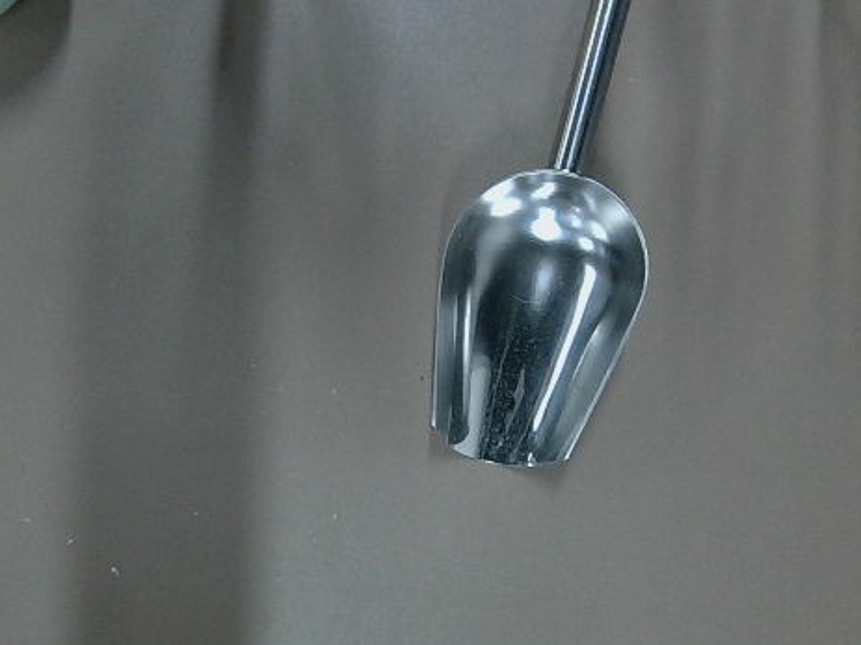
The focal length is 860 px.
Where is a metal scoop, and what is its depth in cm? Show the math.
Pixel: (545, 257)
Endpoints: (486, 193), (646, 255)
Apparent span = √((646 - 486)² + (255 - 193)²) = 172 px
Actual span ≈ 8.2 cm
Depth = focal length × actual span / apparent span = 860 × 8.2 / 172 = 41.0 cm
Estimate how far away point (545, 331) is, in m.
0.43
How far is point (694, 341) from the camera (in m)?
0.45
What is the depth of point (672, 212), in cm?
45.5
